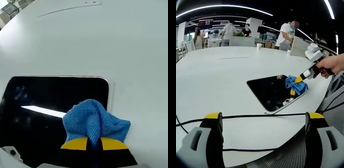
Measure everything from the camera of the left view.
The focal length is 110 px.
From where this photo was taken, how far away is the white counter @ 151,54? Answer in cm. 17.3 centimetres.
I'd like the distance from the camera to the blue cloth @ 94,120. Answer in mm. 107 millimetres.
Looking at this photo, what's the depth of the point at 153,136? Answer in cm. 11.1 centimetres.
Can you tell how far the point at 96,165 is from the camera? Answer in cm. 8.4 centimetres.
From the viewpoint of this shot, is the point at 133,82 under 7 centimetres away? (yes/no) No.
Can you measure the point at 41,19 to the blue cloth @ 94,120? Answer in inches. 17.5 inches.
